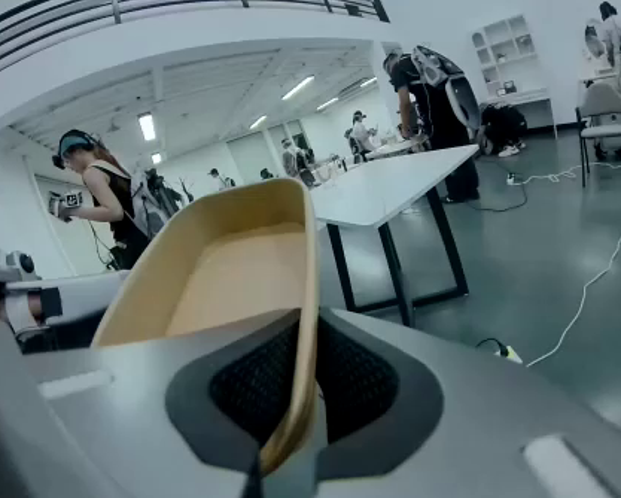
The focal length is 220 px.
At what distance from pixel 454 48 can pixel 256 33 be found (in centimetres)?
334.6

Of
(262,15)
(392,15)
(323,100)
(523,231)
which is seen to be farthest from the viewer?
(323,100)

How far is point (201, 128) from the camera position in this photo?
4168 mm

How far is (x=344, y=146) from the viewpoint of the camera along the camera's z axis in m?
5.133

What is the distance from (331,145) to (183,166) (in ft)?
11.845

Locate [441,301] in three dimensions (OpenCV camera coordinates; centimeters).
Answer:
(70.5, 30.9, 113.9)

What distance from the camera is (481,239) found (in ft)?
4.521

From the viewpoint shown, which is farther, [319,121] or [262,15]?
[319,121]

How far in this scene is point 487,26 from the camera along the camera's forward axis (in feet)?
6.055

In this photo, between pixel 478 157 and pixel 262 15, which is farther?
pixel 478 157

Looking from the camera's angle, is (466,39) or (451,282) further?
(466,39)

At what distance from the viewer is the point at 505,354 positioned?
0.714 meters

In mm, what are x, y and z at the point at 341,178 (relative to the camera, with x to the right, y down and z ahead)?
(173, -385, 1184)

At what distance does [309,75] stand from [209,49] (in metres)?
2.593

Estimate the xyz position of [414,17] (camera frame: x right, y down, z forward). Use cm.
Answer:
(197.3, -419.1, 258.0)

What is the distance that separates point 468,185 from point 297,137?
4100mm

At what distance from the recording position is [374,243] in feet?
6.628

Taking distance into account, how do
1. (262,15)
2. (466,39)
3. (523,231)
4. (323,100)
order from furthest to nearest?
(323,100), (466,39), (262,15), (523,231)

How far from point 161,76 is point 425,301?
341.7 centimetres

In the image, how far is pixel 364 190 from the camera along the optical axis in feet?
2.632

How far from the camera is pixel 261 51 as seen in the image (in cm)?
256.3

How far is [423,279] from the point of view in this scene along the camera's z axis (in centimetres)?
135.8

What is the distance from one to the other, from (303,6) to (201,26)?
192.5cm
